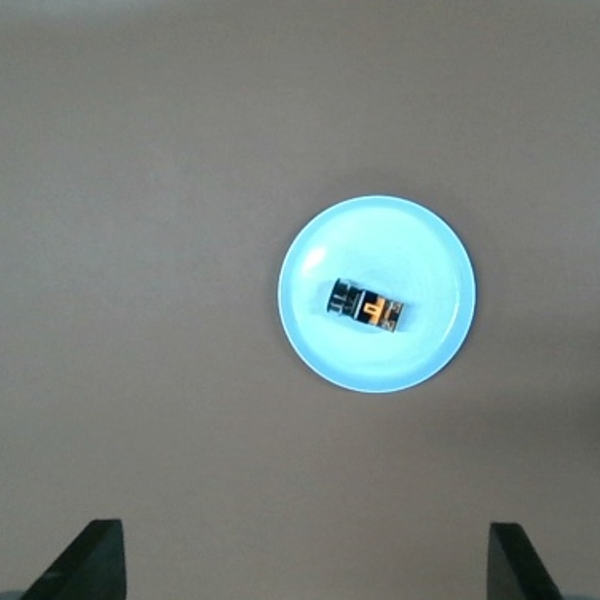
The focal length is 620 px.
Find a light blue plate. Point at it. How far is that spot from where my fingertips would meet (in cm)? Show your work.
Where the fingertips would meet: at (306, 556), depth ≈ 16.4 cm
Light blue plate: at (394, 248), depth ≈ 59.2 cm
Forward = object depth - fingertip depth = 59.2 - 16.4 = 42.8 cm
Right of the fingertips ≈ 5.8 cm
Down from the fingertips ≈ -13.3 cm
Total distance = √(forward² + right² + down²) = √(42.8² + 5.8² + (-13.3)²) = 45.2 cm
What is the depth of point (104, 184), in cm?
60.6
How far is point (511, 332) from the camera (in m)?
0.60
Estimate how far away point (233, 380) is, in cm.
61.4
